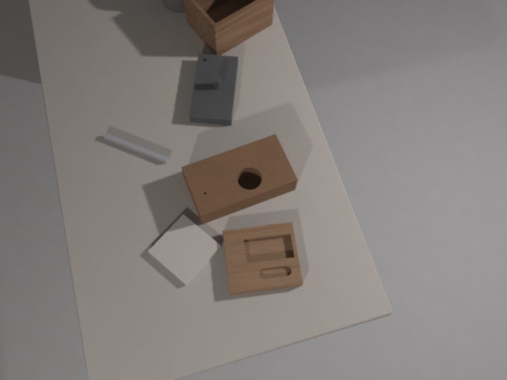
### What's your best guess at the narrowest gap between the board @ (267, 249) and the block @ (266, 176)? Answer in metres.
Around 0.03 m

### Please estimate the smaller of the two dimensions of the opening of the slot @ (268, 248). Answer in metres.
Around 0.04 m

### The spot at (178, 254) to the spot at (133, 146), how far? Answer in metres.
Around 0.23 m

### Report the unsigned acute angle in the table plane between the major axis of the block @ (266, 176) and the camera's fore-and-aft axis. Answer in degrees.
Around 65 deg

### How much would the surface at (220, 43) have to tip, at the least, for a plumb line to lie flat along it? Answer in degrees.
Around 0 deg

